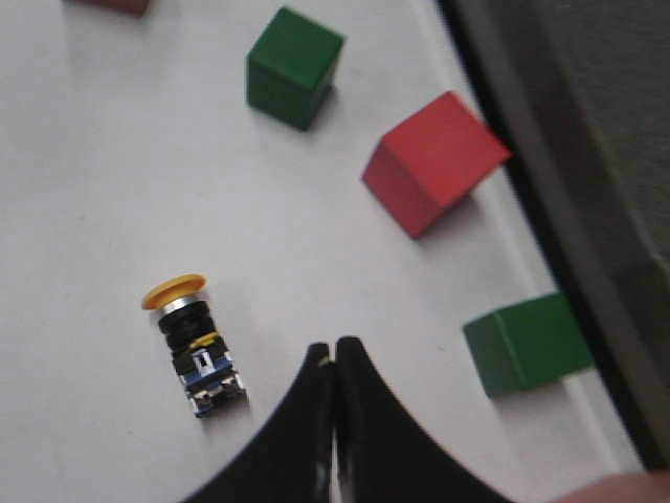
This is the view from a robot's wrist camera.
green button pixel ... Not visible.
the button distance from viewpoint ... 10.9in.
